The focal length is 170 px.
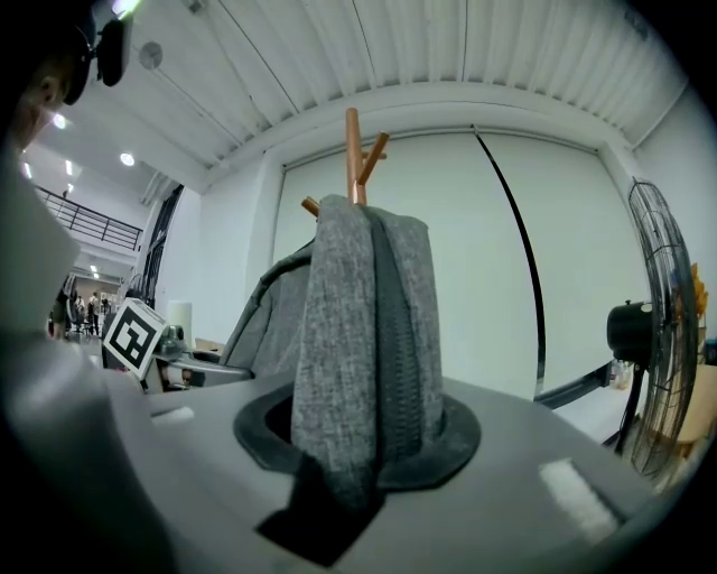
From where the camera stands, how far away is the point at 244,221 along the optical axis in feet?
3.594

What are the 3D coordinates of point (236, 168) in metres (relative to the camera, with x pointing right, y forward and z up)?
(-1.313, 1.354, 1.216)

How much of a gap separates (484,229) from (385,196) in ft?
2.100

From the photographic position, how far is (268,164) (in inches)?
46.87

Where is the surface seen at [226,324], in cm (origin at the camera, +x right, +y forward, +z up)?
(-90.8, 95.8, -28.2)

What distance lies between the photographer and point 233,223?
3.742ft

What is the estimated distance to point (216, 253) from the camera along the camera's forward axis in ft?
3.738

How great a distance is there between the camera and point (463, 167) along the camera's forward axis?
0.928 meters

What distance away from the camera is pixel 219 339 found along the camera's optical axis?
96.0 centimetres

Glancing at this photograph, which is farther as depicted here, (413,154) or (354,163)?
(413,154)

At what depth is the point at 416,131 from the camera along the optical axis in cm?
105.8

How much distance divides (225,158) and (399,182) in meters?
1.902

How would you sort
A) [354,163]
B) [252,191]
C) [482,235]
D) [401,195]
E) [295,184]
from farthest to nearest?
[295,184]
[252,191]
[401,195]
[482,235]
[354,163]

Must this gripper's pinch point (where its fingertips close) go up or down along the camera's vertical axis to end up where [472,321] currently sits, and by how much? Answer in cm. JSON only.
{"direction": "down", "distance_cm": 14.2}

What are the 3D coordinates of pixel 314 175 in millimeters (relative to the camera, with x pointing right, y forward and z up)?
(-387, 1251, 901)

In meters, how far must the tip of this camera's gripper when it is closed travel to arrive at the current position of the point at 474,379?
0.949

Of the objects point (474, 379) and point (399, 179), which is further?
point (399, 179)

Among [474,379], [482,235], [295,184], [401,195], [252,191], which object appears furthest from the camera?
[295,184]

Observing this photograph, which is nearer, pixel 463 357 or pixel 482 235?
pixel 463 357

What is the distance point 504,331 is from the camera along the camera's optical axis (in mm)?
705

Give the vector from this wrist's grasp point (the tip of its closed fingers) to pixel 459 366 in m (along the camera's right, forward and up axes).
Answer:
(0.512, 0.632, -0.369)

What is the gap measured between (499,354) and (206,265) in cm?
216.8

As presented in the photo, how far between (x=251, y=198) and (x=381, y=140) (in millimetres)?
1355

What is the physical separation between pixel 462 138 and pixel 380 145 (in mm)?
1418

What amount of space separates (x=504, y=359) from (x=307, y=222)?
1.491 metres

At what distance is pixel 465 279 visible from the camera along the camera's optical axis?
0.812m

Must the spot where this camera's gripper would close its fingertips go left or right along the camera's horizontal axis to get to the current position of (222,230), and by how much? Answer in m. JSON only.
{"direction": "left", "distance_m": 1.177}
